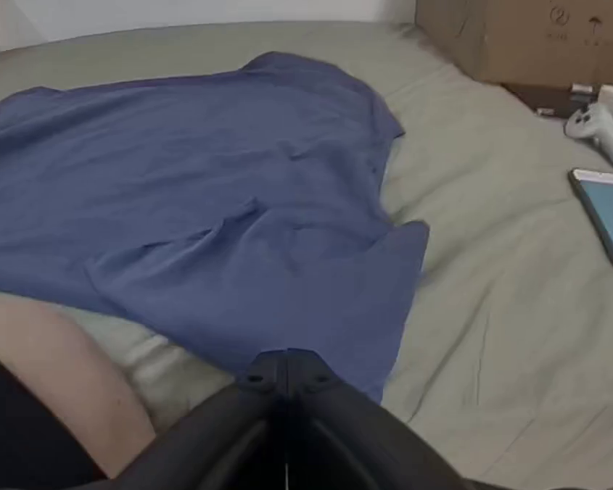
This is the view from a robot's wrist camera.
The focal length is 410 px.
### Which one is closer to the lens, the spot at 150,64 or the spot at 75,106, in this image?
spot at 75,106

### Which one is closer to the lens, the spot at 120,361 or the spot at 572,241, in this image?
spot at 120,361

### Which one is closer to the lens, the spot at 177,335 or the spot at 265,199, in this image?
spot at 177,335

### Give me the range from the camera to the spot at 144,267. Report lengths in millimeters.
280

